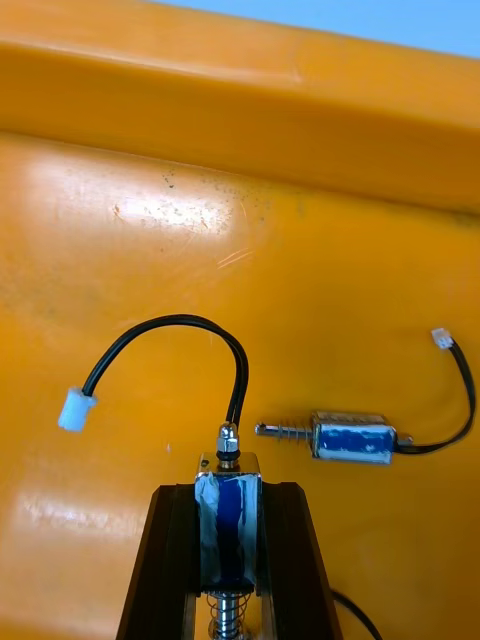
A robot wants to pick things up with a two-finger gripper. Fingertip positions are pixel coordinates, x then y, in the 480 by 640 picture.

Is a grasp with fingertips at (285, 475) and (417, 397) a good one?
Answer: Yes

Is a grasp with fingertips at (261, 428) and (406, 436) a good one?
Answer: No

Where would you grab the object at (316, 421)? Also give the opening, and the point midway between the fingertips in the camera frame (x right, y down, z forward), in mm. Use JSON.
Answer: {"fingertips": [[349, 479], [361, 387]], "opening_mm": 39, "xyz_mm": [50, 50, 159]}

